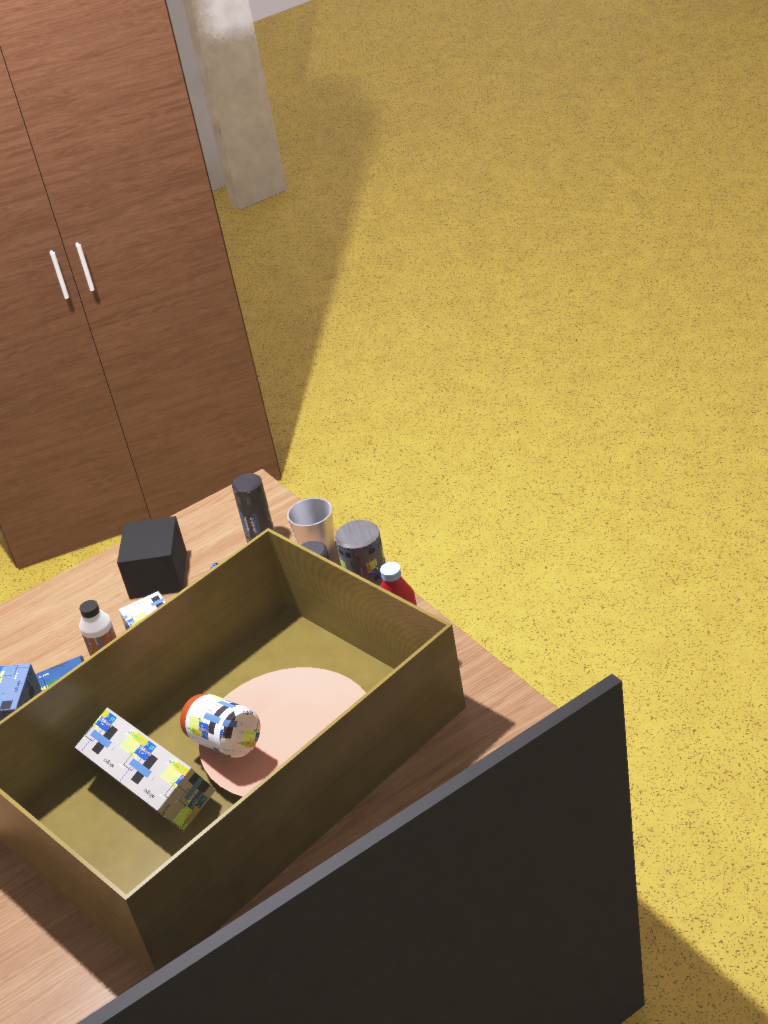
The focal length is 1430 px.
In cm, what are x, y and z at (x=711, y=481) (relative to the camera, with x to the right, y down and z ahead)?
(80.0, -7.4, 348.0)

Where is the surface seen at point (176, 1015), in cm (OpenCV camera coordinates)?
(-24.8, 60.1, 170.2)

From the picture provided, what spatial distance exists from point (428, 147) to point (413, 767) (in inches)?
144.75

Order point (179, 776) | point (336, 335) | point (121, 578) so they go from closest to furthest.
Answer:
point (179, 776)
point (121, 578)
point (336, 335)

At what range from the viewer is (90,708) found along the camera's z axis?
2.14 meters

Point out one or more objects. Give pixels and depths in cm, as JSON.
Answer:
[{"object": "bottle", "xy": [95, 626], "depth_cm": 228.8}]

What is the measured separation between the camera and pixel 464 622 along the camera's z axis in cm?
321.3

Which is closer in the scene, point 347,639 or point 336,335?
point 347,639

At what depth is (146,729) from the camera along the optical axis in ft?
7.24

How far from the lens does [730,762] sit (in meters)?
2.78

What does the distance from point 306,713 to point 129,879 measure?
1.207ft

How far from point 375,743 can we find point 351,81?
449.1cm

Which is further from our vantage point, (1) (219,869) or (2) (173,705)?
(2) (173,705)

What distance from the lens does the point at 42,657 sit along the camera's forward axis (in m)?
2.38

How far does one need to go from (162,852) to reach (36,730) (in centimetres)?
26.1

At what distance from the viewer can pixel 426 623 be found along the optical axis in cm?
208.2

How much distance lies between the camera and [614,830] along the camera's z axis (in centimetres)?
209.3

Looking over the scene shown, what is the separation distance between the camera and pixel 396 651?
2.19 m
